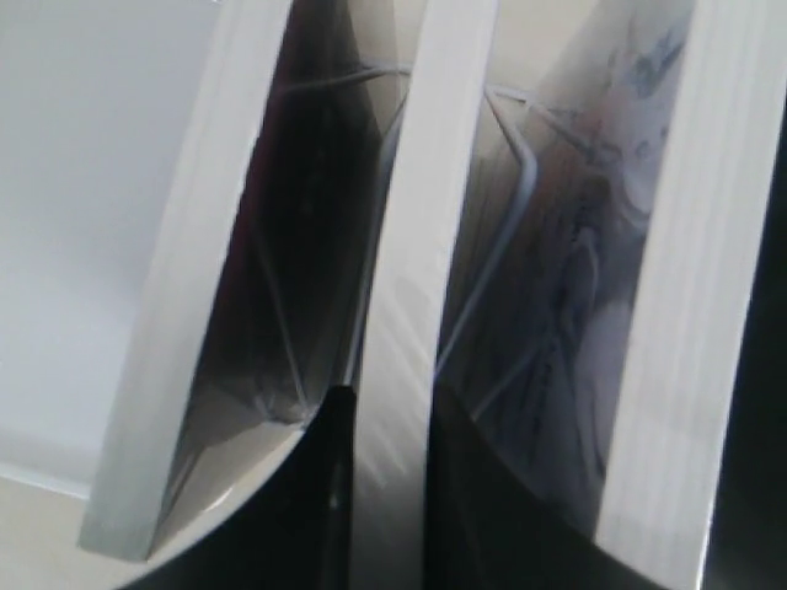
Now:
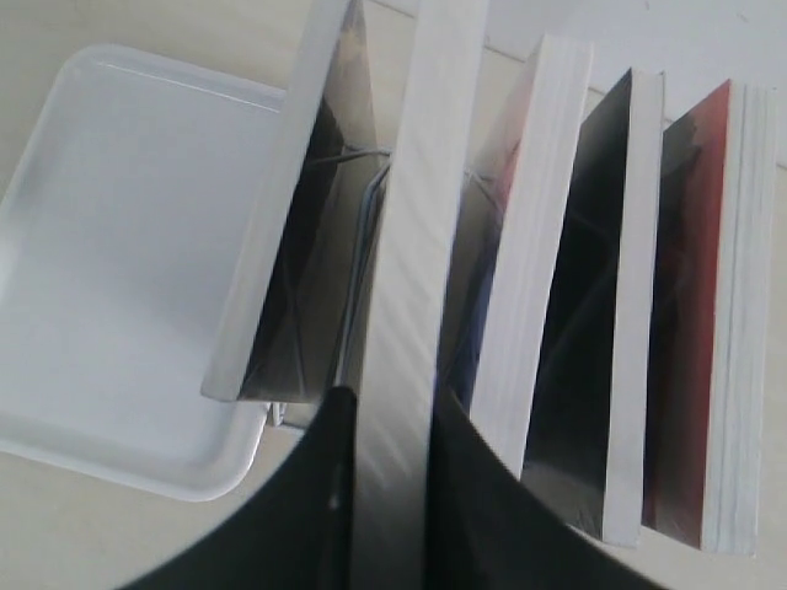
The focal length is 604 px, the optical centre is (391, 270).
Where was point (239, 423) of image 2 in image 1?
hidden
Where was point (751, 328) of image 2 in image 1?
out of view
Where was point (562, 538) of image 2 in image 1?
on the gripper
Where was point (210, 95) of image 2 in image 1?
out of view
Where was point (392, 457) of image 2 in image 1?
moved
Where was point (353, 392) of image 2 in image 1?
on the gripper
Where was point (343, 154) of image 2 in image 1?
[350, 75]
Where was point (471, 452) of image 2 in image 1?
on the gripper
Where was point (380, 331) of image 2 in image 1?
moved
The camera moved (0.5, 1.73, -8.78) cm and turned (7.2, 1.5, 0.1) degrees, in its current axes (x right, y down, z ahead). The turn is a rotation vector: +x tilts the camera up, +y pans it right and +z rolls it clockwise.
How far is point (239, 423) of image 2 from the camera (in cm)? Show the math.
Match in image 1: hidden, so can't triangulate
Estimated depth ≈ 36.3 cm
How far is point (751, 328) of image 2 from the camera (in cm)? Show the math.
Match in image 1: out of view, so can't triangulate
Estimated depth ≈ 17.9 cm
